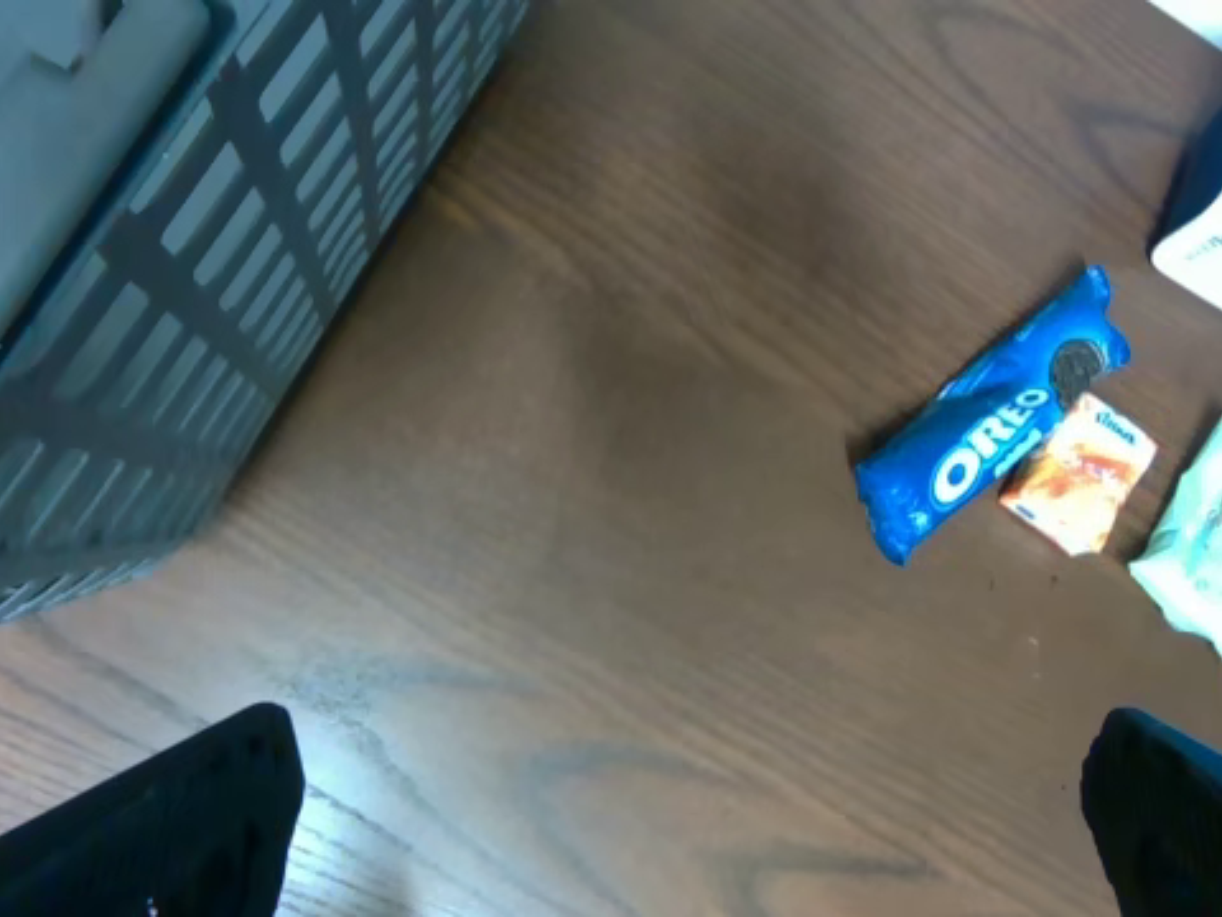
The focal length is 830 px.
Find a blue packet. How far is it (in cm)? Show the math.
Location: (996, 408)
Edge pixels: (959, 373), (1028, 452)
Span in the image = sqrt((1028 - 959)^2 + (452 - 373)^2) = 105 px
Actual span: about 5.5 cm
Distance = focal length * actual span / span in the image = 830 * 5.5 / 105 = 43.5 cm
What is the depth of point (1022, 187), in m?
0.475
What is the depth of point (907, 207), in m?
0.455
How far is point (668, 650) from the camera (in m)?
0.395
